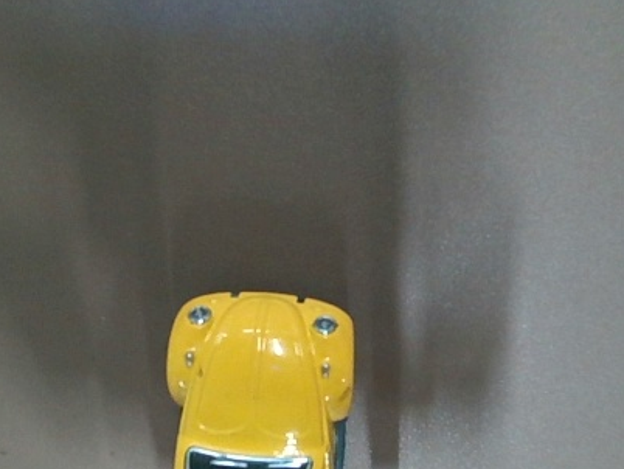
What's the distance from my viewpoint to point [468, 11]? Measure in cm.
15.0 centimetres
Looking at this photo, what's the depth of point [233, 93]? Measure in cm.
15.5 centimetres
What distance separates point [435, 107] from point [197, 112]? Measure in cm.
6.0 centimetres
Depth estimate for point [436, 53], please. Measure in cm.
15.2 centimetres
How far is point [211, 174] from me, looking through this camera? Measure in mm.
157 millimetres
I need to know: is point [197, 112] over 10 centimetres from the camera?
yes
